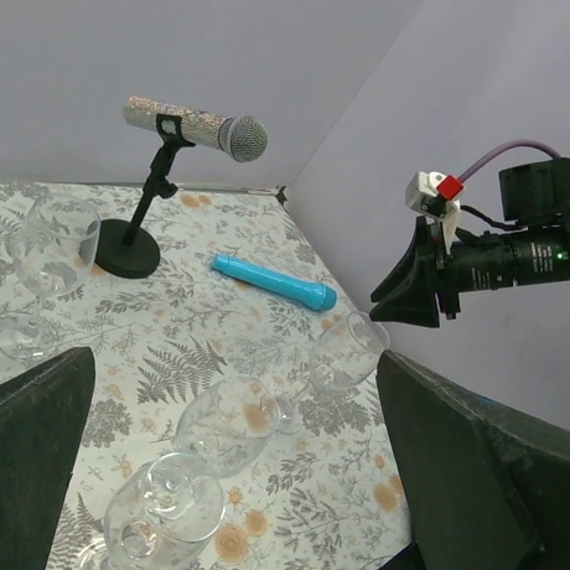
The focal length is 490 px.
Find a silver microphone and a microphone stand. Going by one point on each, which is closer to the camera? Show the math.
Silver microphone: at (241, 136), depth: about 53.4 cm
Microphone stand: at (128, 253), depth: about 72.9 cm
Compare the depths: 53.4 < 72.9
Closer: silver microphone
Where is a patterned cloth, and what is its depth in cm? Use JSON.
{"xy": [317, 511], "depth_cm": 61.5}
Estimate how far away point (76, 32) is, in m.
0.64
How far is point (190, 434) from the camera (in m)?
0.59
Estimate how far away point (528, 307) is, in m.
0.78
